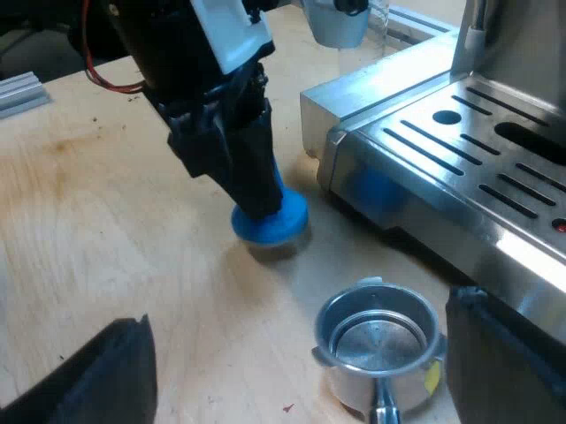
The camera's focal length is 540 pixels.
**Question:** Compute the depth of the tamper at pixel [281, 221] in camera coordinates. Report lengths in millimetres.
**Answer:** around 338 mm

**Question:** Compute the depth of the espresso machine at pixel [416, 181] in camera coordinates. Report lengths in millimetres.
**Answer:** around 315 mm

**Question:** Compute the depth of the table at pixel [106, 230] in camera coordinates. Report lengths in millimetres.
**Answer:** around 389 mm

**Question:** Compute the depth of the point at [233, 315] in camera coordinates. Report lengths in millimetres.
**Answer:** around 321 mm

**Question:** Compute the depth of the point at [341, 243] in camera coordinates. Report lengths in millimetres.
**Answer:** around 360 mm

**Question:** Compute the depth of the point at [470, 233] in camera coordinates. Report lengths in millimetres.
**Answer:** around 286 mm

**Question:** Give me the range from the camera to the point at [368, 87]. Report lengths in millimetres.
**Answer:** around 412 mm

